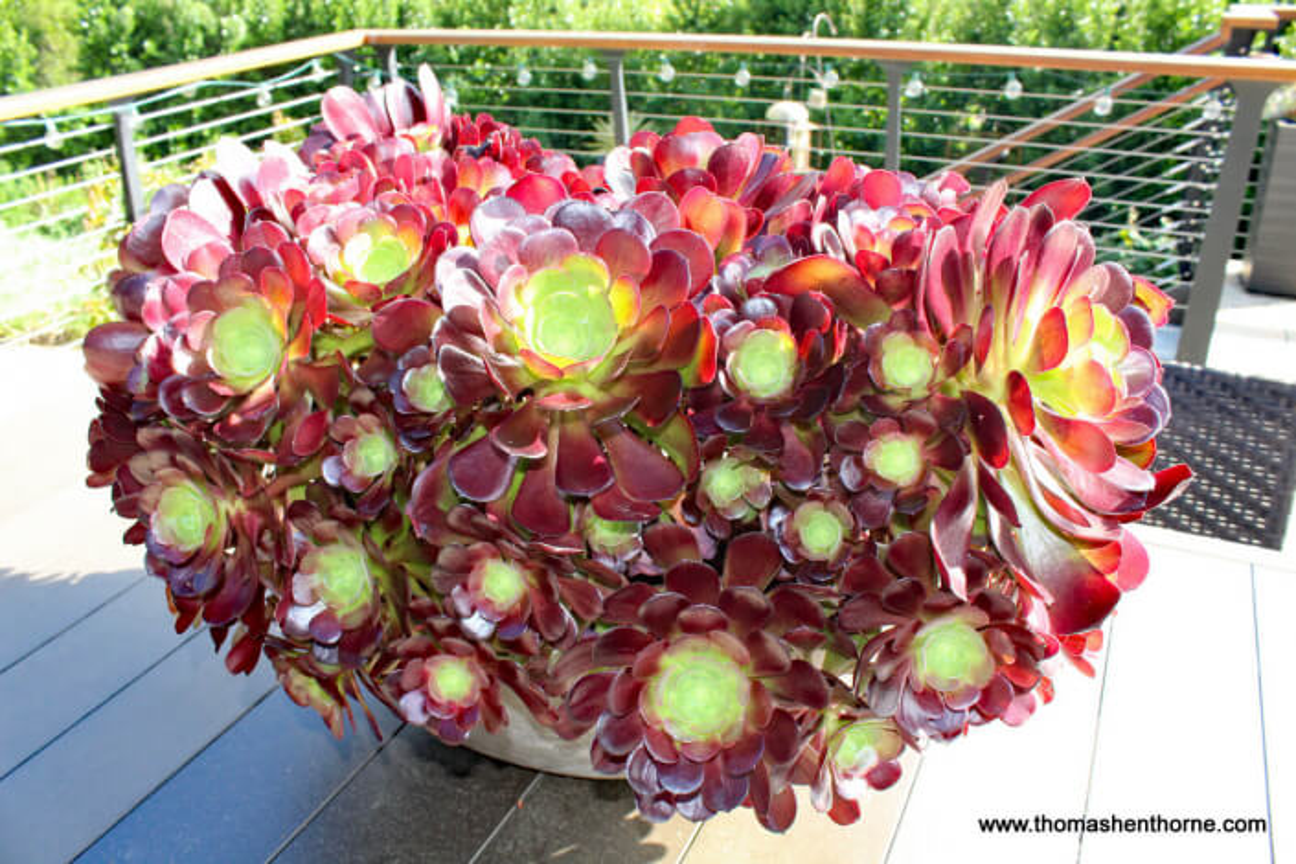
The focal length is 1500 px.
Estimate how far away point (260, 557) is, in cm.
139.6
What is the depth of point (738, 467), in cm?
130.2
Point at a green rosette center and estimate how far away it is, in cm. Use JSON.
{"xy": [245, 344], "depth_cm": 128.8}
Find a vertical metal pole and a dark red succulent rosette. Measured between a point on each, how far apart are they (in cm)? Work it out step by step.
Vertical metal pole: pixel (1223, 221), depth ≈ 420.0 cm
Dark red succulent rosette: pixel (572, 355), depth ≈ 124.1 cm
Gap across the image ≈ 174.9 cm
Depth gap = 420.0 - 124.1 = 295.9 cm
Total distance = √(gap across the image² + depth gap²) = √(174.9² + 295.9²) = 343.7 cm
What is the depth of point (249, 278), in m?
1.297
